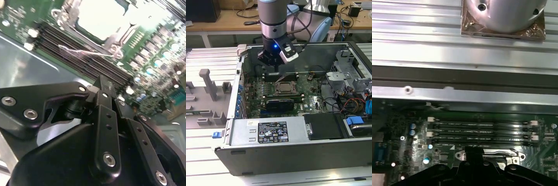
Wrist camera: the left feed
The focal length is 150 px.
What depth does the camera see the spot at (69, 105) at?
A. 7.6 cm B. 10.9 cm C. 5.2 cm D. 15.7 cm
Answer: B
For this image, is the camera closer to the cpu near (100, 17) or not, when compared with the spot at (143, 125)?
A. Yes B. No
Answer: B
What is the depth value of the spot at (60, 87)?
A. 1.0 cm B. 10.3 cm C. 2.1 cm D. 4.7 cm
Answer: B
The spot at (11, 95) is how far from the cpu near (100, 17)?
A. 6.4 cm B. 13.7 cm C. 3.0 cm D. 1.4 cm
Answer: B
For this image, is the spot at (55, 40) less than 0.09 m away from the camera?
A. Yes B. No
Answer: B
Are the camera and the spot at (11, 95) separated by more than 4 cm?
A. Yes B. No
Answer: A
